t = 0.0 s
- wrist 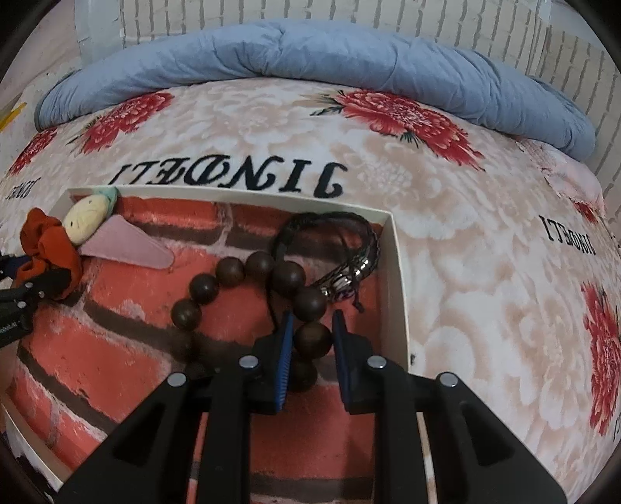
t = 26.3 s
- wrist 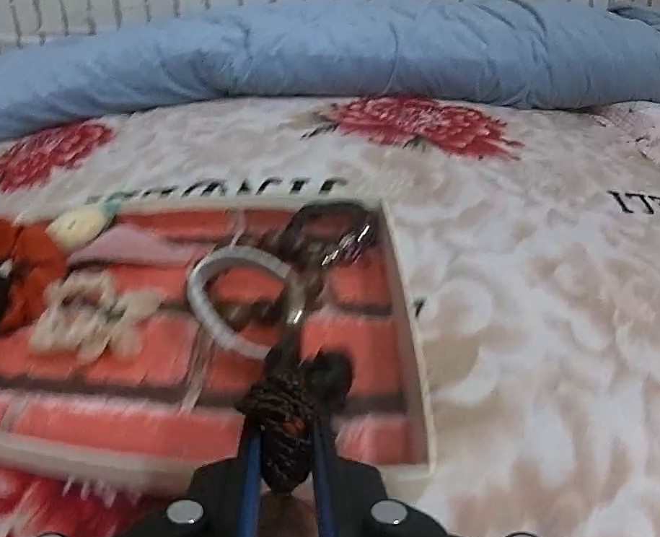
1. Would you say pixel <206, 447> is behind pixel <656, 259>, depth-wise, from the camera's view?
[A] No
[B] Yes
A
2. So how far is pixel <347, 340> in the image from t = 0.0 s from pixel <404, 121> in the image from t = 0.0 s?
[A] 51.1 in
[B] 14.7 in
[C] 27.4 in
B
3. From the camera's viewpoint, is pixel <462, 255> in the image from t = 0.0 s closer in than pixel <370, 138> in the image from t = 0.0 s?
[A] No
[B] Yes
B
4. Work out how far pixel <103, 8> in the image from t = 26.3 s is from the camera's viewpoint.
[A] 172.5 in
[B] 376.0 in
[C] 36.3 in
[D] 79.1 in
C
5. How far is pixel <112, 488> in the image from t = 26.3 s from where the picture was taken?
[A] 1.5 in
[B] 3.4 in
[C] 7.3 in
C
